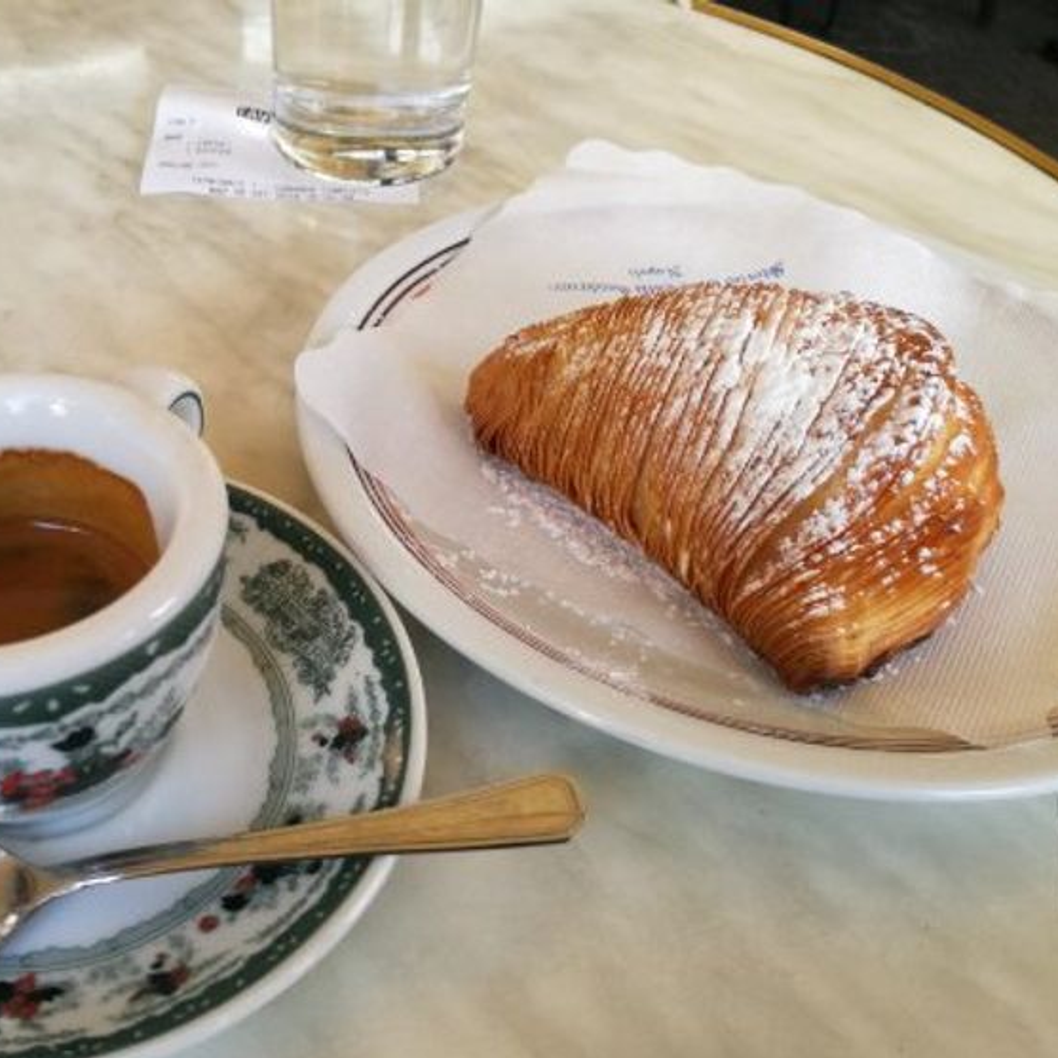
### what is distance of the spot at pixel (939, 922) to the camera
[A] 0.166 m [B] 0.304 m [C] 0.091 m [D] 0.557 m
[B] 0.304 m

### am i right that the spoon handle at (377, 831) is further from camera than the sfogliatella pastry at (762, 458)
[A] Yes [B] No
[B] No

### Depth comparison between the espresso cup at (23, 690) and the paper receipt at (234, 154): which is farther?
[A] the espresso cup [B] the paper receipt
[B] the paper receipt

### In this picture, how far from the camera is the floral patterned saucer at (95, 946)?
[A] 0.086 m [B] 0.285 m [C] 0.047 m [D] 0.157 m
[B] 0.285 m

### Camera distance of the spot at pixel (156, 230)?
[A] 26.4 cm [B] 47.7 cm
[B] 47.7 cm

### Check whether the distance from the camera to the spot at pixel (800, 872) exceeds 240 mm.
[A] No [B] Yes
[B] Yes

